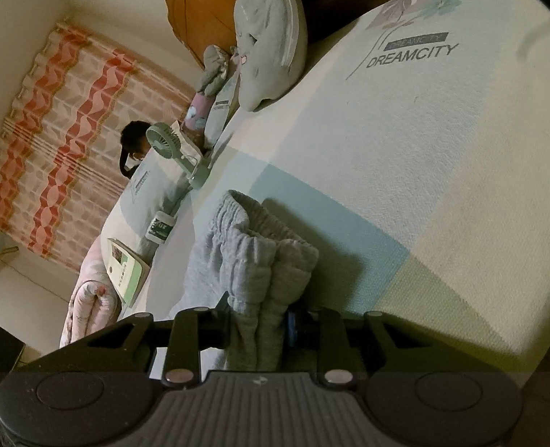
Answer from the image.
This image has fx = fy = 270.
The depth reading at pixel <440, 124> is 4.5 inches.
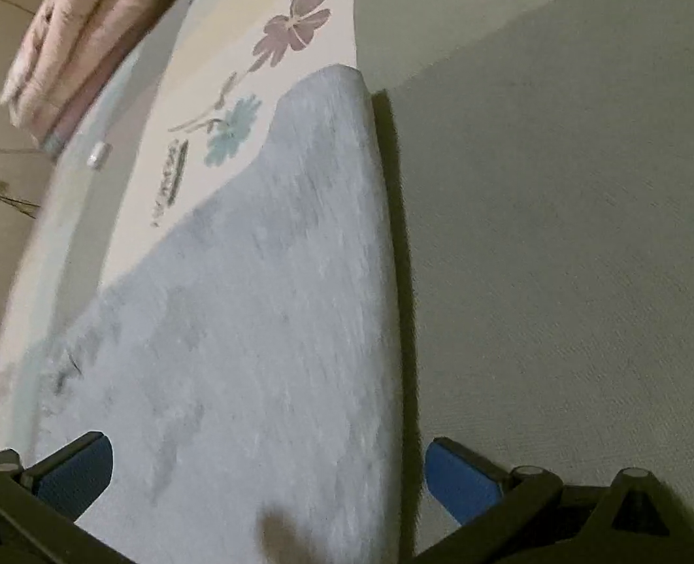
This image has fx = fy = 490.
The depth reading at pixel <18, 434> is 23.5 inches.
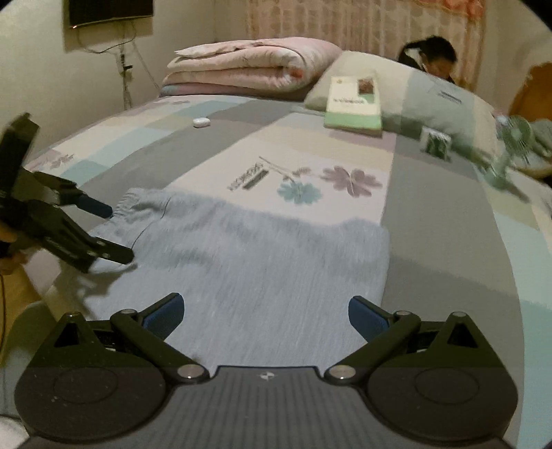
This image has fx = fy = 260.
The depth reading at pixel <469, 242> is 12.2 inches.
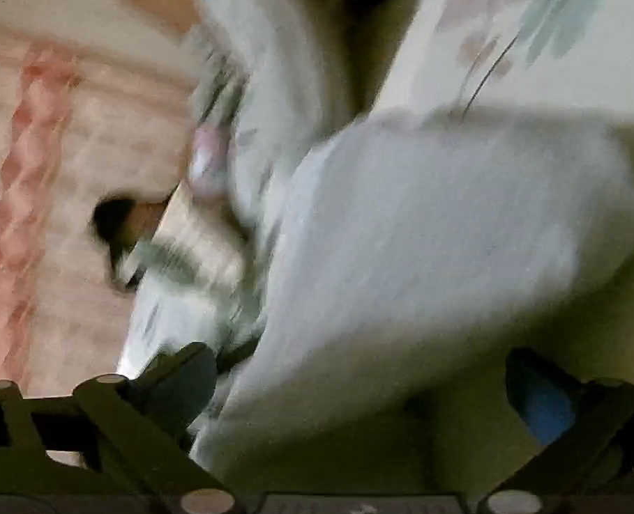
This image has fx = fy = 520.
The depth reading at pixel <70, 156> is 93.5 inches.
